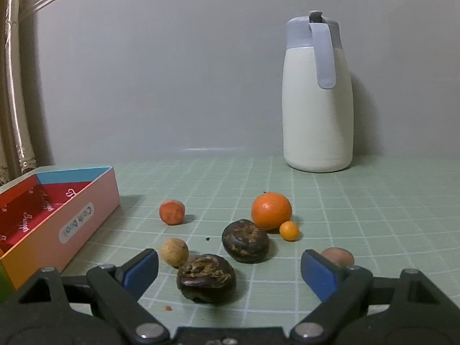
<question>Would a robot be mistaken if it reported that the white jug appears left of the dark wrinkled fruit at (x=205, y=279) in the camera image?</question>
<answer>yes</answer>
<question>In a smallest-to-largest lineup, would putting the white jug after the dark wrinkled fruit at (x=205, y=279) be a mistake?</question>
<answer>no</answer>
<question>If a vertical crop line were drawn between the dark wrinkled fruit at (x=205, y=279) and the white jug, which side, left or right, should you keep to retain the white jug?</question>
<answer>right</answer>
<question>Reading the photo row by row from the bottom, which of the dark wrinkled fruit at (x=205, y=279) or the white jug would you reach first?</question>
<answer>the dark wrinkled fruit</answer>
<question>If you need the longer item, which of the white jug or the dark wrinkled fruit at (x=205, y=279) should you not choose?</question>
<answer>the dark wrinkled fruit</answer>
